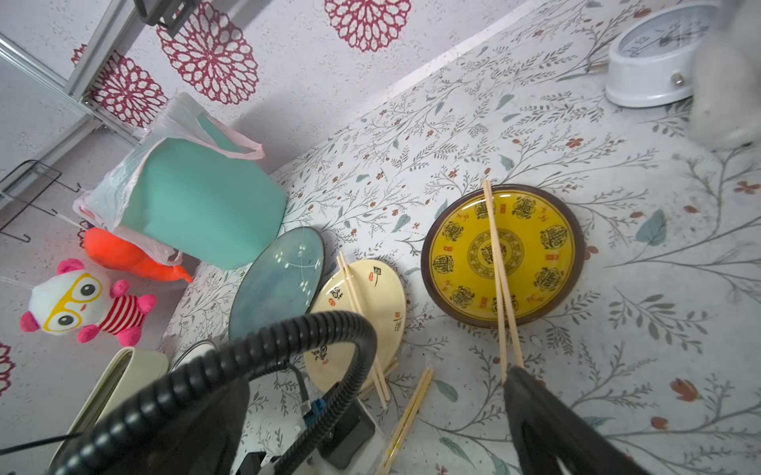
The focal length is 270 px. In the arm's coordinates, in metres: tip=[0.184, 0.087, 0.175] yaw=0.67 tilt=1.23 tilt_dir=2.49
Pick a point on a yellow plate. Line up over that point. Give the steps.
Yellow plate: at (452, 230)
Where the gripper would land: (379, 384)
Gap right in the image: about -0.008 m, after correcting for the viewing angle (in raw pixels, the point is right of the landing spot)
Gap up in the image: about 0.182 m
Image right, in the arm's axes = (cos(yaw), sin(yaw)) = (cos(0.67), sin(0.67)) = (0.784, 0.621)
Image up, in the arm's axes = (-sin(yaw), cos(yaw)) = (-0.621, 0.784)
Move = gap right * image right + gap up * image up = -0.008 * (0.784, 0.621) + 0.182 * (-0.621, 0.784) = (-0.119, 0.138) m
New position = tip + move = (0.184, 0.087) + (-0.119, 0.138) = (0.065, 0.225) m
Length of the move = sqrt((-0.119)^2 + 0.138^2) = 0.182 m
Lined up already (within 0.02 m)? 0.182 >= 0.02, so no
